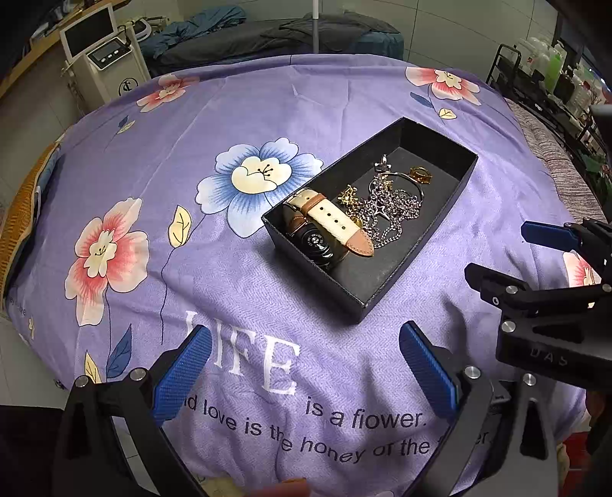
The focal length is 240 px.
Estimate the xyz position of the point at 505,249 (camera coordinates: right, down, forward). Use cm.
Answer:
(19.3, -0.8, 16.5)

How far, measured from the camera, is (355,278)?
17.5 cm

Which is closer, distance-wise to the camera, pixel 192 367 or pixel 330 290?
pixel 192 367

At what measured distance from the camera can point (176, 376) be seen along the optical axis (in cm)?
7.1

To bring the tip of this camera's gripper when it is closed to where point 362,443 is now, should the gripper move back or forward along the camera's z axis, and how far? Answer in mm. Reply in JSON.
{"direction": "back", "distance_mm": 18}

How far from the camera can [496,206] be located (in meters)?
0.184

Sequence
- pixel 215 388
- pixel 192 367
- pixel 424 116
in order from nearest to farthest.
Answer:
pixel 192 367 < pixel 215 388 < pixel 424 116

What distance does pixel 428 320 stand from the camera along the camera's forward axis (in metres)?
0.153

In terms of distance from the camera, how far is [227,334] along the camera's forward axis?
0.501 feet

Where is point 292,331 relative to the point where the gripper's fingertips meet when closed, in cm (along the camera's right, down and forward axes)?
(-0.9, 1.5, 2.4)

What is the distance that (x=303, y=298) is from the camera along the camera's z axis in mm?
172

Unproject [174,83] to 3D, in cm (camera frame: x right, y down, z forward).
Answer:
(-31.8, -42.4, 38.1)

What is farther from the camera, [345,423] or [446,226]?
[446,226]

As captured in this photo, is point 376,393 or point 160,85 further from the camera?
point 160,85

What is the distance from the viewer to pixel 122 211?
0.733 feet

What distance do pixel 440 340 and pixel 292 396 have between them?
0.112 m

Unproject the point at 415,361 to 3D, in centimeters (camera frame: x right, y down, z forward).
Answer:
(4.9, 4.6, 8.9)

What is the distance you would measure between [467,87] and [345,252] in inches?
17.79

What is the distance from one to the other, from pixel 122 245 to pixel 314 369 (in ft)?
0.761

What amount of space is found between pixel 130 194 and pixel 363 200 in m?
0.287

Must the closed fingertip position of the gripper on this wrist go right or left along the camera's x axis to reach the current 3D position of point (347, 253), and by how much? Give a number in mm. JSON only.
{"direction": "right", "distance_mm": 33}

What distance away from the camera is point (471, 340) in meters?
0.138

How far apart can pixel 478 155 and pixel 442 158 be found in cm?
6.3

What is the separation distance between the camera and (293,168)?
23.8 centimetres

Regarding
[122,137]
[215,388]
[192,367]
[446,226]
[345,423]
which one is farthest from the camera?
[122,137]

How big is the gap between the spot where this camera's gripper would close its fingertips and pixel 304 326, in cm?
3.4

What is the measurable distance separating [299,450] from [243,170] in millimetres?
267
